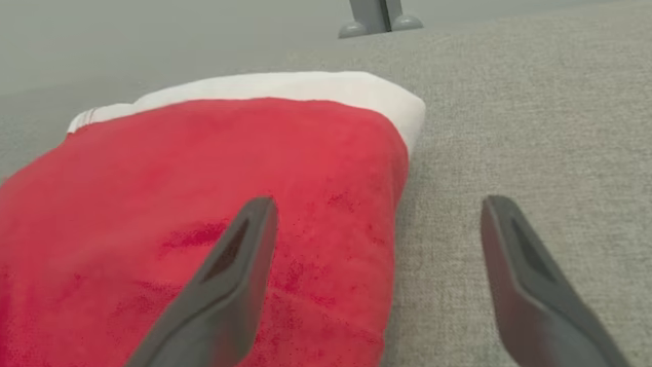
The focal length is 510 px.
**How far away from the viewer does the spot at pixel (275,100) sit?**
16.5 centimetres

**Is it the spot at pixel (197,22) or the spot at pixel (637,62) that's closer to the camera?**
the spot at pixel (637,62)

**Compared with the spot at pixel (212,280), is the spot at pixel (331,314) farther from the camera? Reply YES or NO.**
YES

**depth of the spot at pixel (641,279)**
13.1 centimetres

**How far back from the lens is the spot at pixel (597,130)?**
18.3 centimetres

